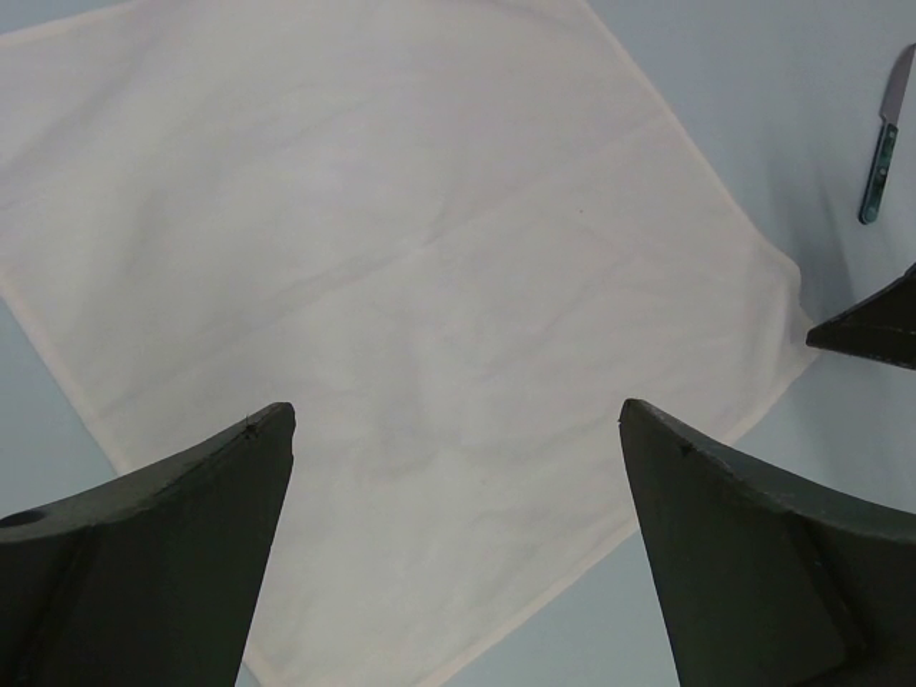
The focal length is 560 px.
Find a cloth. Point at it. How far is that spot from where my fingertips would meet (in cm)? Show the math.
Where the fingertips would meet: pixel (455, 414), depth ≈ 14.9 cm
Cloth: pixel (402, 258), depth ≈ 38.3 cm
Forward = object depth - fingertip depth = 38.3 - 14.9 = 23.4 cm
Right of the fingertips ≈ -3.9 cm
Down from the fingertips ≈ -7.9 cm
Total distance = √(forward² + right² + down²) = √(23.4² + (-3.9)² + (-7.9)²) = 25.0 cm
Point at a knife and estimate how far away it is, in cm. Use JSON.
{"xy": [882, 163], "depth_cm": 52.1}
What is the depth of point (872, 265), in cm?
49.9
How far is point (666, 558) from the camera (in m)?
0.118
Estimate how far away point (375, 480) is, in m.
0.349
